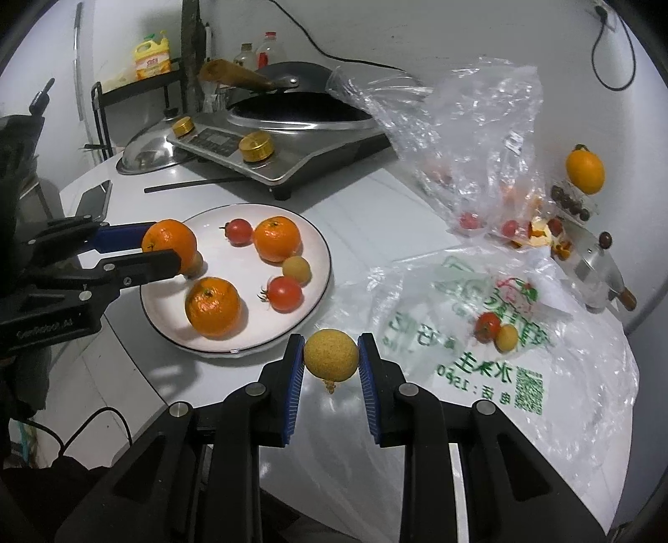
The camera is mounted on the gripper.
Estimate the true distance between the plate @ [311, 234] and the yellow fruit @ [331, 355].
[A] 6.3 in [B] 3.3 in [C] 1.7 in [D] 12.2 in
A

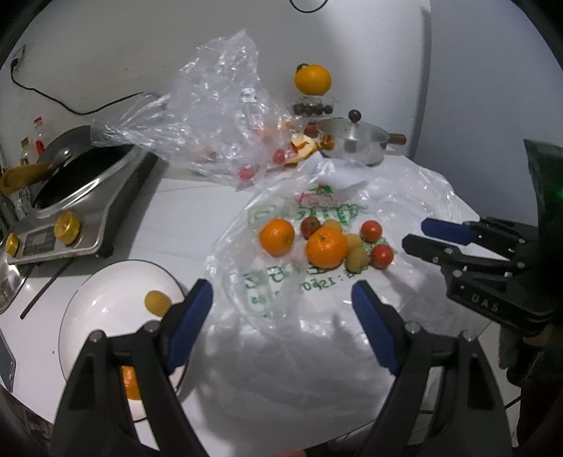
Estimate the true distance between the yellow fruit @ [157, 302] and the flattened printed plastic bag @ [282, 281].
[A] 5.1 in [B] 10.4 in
A

